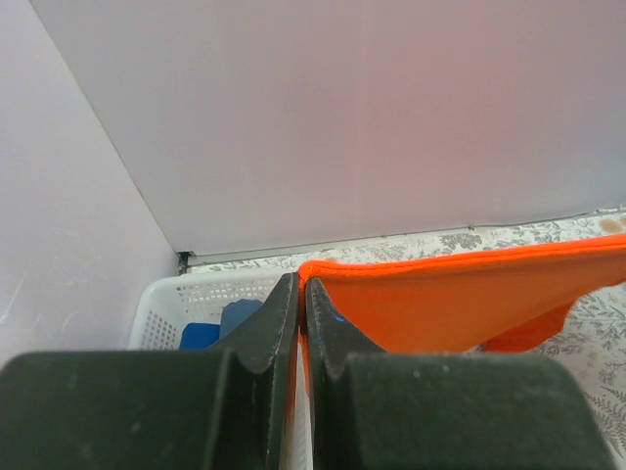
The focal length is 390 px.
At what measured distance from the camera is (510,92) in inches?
22.97

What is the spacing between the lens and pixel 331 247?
0.787m

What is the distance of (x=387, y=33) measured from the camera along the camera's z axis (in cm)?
50.2

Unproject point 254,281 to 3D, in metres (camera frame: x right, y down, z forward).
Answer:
(-0.083, 0.071, 0.634)

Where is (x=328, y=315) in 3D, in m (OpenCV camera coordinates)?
(0.006, 0.020, 0.101)

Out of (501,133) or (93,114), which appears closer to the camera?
(93,114)

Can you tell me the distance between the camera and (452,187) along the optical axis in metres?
0.724

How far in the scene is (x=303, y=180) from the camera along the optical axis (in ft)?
2.239

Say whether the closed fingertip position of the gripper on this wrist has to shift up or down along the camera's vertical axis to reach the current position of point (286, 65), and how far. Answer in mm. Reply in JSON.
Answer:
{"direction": "up", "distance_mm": 254}

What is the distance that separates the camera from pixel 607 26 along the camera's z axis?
520 mm

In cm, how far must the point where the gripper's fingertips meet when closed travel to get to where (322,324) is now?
5.5

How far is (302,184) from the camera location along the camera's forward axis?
68.8cm

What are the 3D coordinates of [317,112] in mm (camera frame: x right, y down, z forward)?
(18, -191, 580)

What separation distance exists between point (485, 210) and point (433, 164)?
0.616ft

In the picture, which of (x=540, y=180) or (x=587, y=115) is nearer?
(x=587, y=115)

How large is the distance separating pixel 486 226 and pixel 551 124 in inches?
9.38

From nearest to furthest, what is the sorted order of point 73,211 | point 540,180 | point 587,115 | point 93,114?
1. point 73,211
2. point 93,114
3. point 587,115
4. point 540,180

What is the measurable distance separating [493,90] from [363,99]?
7.92 inches

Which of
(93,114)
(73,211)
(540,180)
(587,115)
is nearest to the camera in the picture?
(73,211)

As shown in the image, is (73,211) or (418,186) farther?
(418,186)

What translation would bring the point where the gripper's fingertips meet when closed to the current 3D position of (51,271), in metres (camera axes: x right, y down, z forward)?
(-0.286, 0.019, 0.280)

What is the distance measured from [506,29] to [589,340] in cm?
50.5

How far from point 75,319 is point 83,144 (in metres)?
0.231

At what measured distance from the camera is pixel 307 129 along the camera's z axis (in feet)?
1.980

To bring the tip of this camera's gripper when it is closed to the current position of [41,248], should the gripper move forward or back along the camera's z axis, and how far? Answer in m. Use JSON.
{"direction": "forward", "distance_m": 0.268}

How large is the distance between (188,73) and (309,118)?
18.4 centimetres

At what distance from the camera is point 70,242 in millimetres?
468
